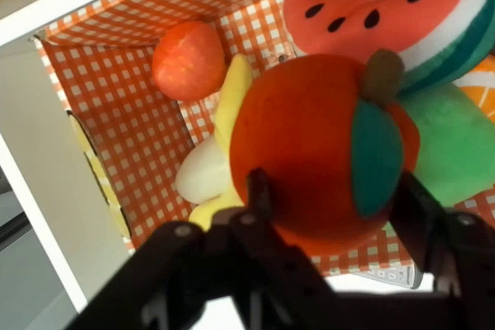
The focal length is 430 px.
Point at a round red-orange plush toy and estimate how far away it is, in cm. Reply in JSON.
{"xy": [189, 70], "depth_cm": 28.4}
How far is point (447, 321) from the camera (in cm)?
8.8
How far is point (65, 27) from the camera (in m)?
0.23
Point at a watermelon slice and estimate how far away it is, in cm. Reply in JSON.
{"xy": [441, 23], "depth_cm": 17.7}
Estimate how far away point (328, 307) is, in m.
0.08
